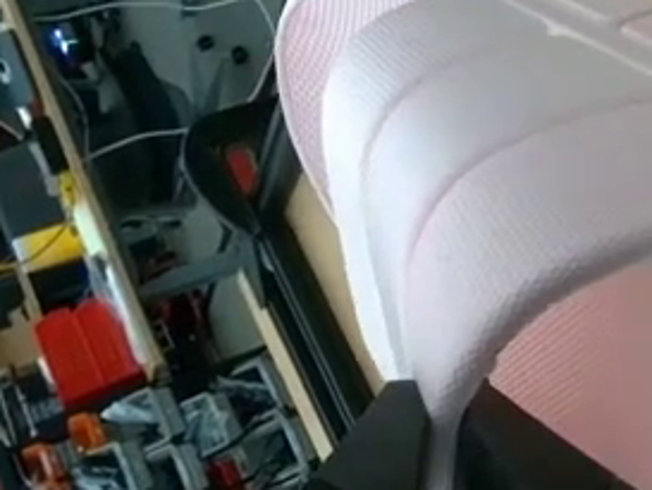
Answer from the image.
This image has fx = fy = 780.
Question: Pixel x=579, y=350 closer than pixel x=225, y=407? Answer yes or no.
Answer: yes

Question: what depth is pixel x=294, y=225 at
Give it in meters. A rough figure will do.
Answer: approximately 0.5 metres

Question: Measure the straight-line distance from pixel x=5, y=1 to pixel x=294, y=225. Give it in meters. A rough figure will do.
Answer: approximately 2.0 metres

